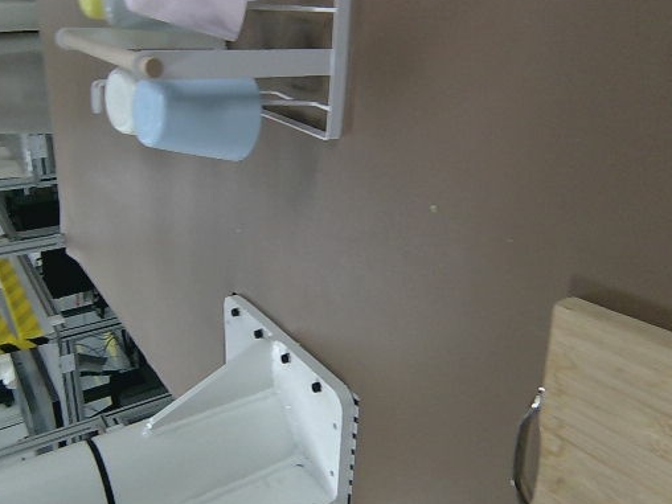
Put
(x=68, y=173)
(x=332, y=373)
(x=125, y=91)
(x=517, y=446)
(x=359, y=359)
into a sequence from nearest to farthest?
1. (x=517, y=446)
2. (x=125, y=91)
3. (x=359, y=359)
4. (x=332, y=373)
5. (x=68, y=173)

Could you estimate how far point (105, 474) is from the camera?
0.539 metres

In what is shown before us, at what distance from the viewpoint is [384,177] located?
469mm

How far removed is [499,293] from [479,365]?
2.33 inches

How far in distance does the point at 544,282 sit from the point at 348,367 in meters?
0.233

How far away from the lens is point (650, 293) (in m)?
0.327

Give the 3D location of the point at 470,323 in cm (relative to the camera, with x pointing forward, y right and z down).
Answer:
(42.9, 9.3, 5.0)

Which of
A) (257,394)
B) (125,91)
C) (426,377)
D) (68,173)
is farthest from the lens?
(68,173)

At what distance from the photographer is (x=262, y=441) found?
24.41 inches

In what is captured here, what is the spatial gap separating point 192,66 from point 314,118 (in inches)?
5.52

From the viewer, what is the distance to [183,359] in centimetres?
89.4

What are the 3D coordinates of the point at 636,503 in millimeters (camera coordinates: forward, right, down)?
(316, 151, 127)

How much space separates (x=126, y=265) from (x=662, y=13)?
89.7cm

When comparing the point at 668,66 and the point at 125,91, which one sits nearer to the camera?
the point at 668,66

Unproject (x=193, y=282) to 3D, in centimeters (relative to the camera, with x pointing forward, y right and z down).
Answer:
(80.3, -18.9, 4.0)

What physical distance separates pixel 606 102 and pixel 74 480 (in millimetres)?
505

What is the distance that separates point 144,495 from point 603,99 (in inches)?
19.15

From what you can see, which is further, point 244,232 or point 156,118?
point 244,232

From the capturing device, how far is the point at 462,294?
0.429 metres

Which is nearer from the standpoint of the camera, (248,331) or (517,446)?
(517,446)

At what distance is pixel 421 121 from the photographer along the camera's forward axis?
42.7 centimetres

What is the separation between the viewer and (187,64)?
39.7cm

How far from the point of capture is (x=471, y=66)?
38.5 cm
